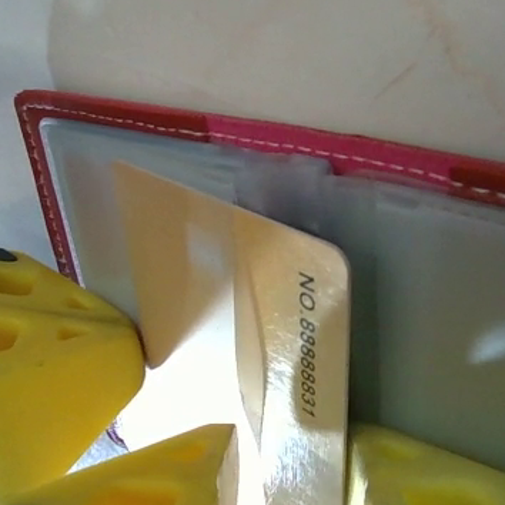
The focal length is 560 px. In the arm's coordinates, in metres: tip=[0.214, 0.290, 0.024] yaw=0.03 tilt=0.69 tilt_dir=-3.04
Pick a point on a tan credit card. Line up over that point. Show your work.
Tan credit card: pixel (293, 335)
Going straight down, the gripper lands at: (290, 450)
Offset right in the picture ~ 0.000 m
Offset up in the picture ~ 0.023 m
Picture right, in the arm's axes = (cos(yaw), sin(yaw)) = (cos(0.03), sin(0.03)) = (1.000, 0.030)
Picture up, in the arm's axes = (-sin(yaw), cos(yaw)) = (-0.030, 1.000)
Move = offset right * picture right + offset up * picture up = 0.000 * (1.000, 0.030) + 0.023 * (-0.030, 1.000) = (-0.001, 0.023) m
Goal = tip + move = (0.214, 0.290) + (-0.001, 0.023) = (0.213, 0.313) m
Distance to move = sqrt((-0.001)**2 + 0.023**2) = 0.023 m
Lined up before moving (within 0.02 m)? 0.023 >= 0.02, so no
